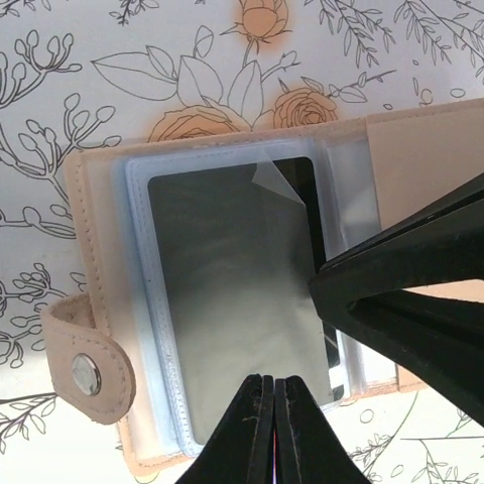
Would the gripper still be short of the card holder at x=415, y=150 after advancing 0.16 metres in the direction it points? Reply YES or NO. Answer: NO.
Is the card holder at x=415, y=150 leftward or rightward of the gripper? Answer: Right.
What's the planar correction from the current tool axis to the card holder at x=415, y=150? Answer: 0.050 metres right, 0.035 metres up.
